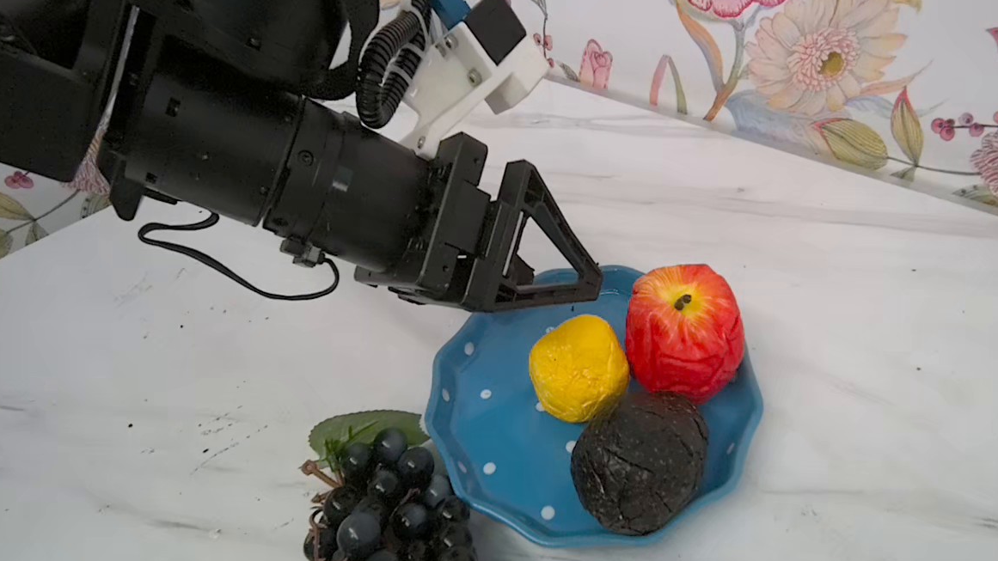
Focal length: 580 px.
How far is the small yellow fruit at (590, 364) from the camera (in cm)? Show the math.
Real size ~ 5.3 cm
Endpoints: (535, 391), (622, 350)
Size in the image = sqrt((622 - 535)**2 + (391 - 350)**2) = 96 px
Depth = focal length * real size / size in the image = 580 * 5.3 / 96 = 32.0 cm
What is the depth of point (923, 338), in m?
0.379
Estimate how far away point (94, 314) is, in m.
0.471
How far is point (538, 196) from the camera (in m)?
0.258
